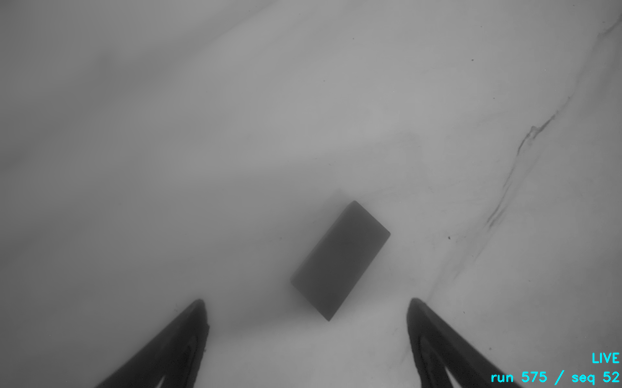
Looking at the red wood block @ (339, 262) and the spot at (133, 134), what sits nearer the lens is the red wood block @ (339, 262).
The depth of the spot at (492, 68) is 18.9 cm.
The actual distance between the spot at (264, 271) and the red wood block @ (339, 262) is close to 4.8 cm.
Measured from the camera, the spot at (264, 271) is 13.7 cm away.
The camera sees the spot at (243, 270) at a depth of 13.6 cm.
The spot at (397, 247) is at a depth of 14.7 cm.
